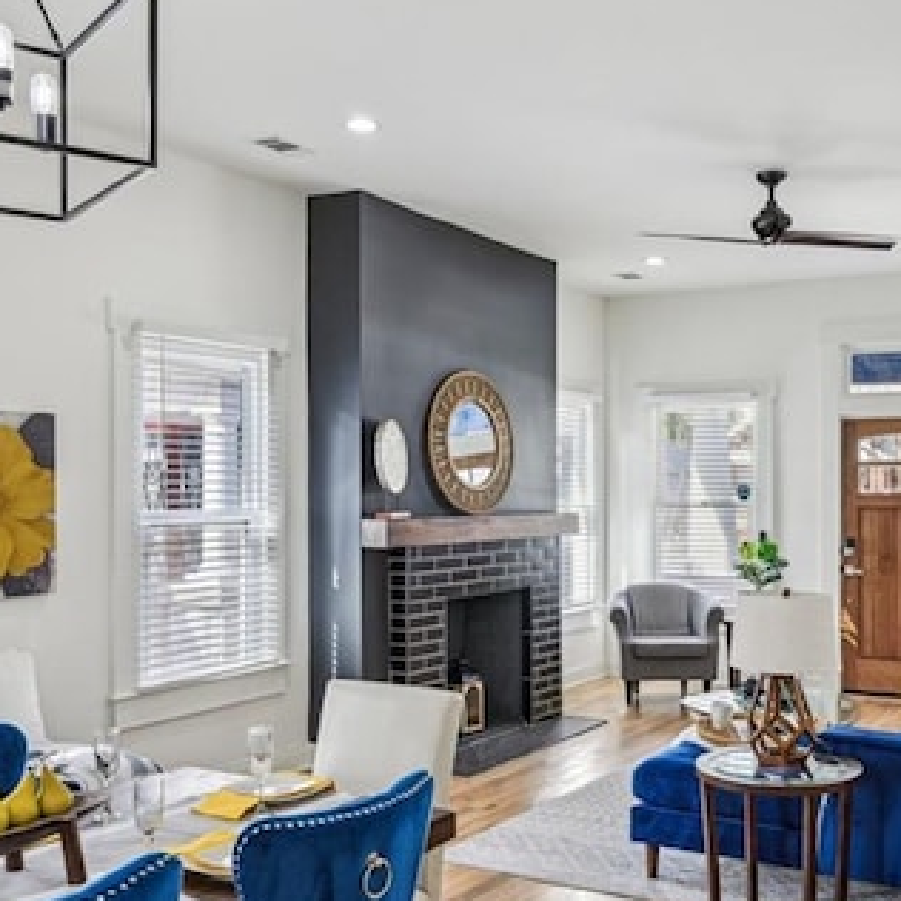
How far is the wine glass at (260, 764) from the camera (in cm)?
281.4
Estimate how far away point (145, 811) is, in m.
2.42
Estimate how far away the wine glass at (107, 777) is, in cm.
268.8
